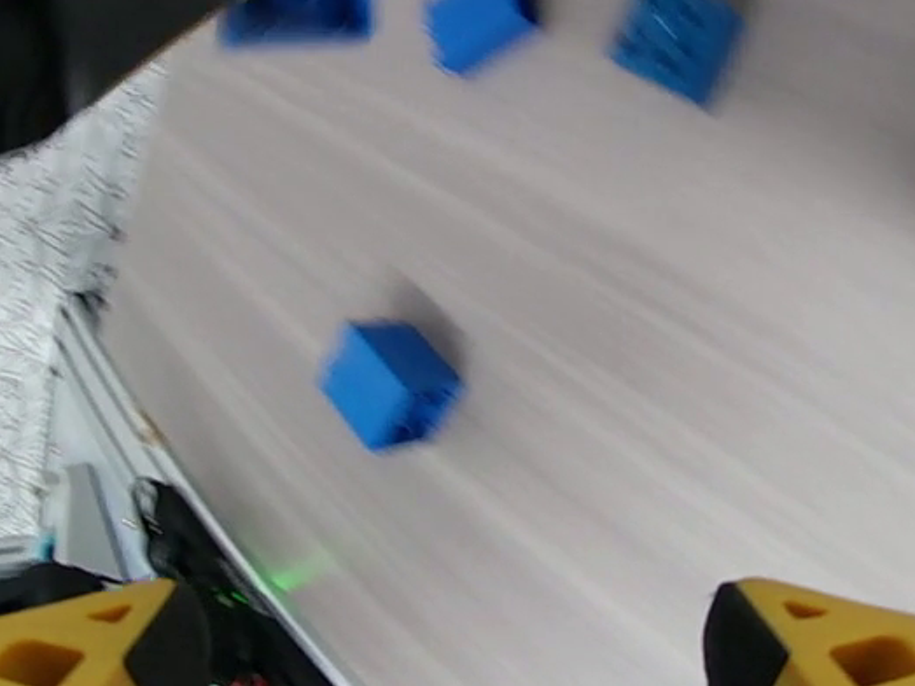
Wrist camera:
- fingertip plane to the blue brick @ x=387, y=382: 6.0 inches
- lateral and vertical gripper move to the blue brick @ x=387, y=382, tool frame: left by 1.2 inches and down by 2.8 inches
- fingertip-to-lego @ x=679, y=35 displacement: right by 2.3 inches, up by 2.0 inches and forward by 6.1 inches
